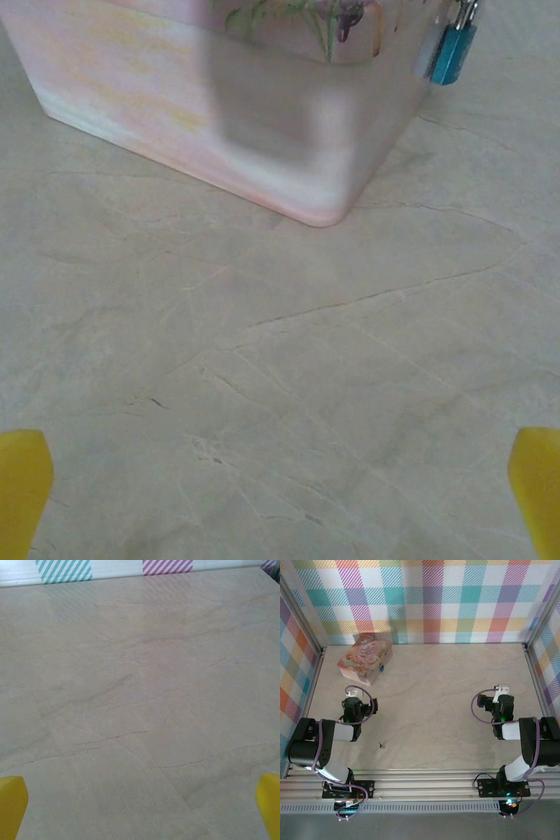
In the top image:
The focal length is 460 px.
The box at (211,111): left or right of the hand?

Left

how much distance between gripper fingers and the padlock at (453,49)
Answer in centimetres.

20.3 centimetres

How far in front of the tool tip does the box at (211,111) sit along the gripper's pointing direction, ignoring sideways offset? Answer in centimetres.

11.4 centimetres

